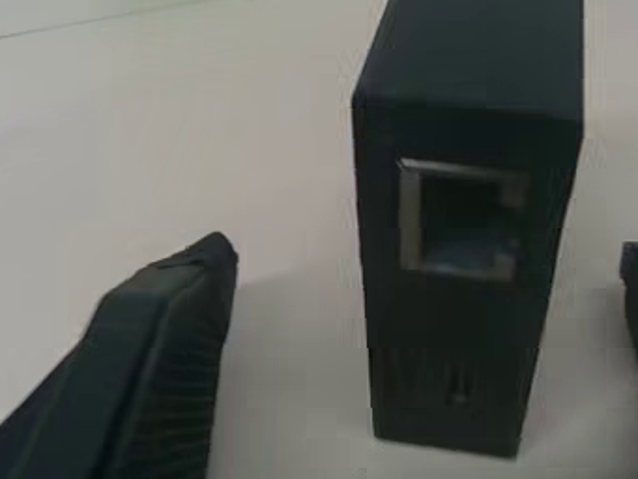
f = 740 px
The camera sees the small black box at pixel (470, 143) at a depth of 6.6 centimeters.
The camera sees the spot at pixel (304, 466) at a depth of 9.8 centimeters.
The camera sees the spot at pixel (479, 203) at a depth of 6.9 centimeters.
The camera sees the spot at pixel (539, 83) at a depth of 6.5 centimeters.
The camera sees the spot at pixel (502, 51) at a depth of 6.8 centimeters.
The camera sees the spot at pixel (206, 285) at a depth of 9.3 centimeters.
